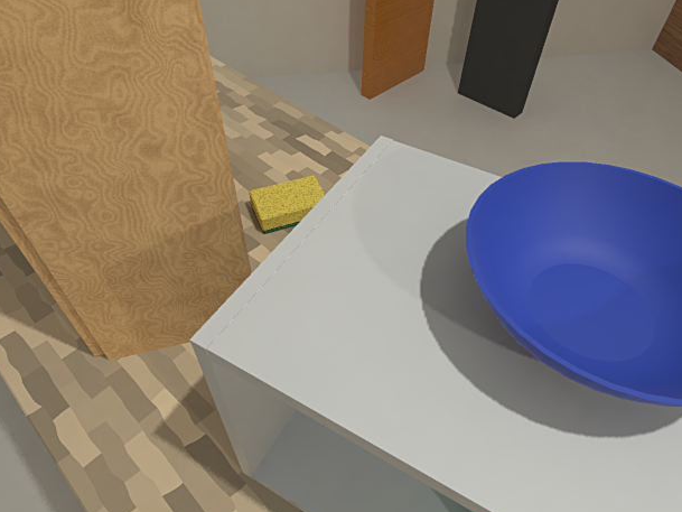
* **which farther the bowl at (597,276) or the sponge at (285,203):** sponge
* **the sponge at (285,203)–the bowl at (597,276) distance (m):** 0.44
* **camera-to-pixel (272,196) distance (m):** 0.68
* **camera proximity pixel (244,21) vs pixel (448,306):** pixel (448,306)
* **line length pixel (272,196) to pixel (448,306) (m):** 0.43
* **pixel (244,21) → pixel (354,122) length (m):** 0.83
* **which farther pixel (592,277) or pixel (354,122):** pixel (354,122)
